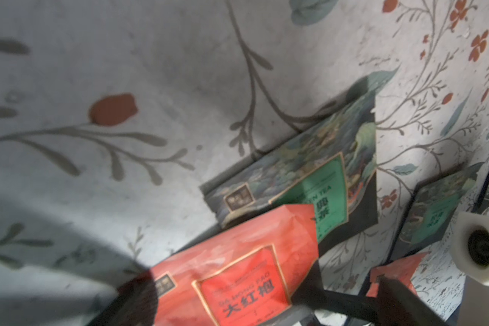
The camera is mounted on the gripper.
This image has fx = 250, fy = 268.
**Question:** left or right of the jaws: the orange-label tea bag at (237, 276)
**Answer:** My answer: left.

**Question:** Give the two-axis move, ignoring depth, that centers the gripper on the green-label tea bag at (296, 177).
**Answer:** 14mm right and 30mm up.

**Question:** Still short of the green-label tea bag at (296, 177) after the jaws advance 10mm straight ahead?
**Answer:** Yes

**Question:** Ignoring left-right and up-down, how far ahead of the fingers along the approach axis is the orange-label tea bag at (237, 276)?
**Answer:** 15mm ahead.

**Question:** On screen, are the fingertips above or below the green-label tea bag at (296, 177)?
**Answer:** The fingertips appear below the green-label tea bag at (296, 177) in the image.

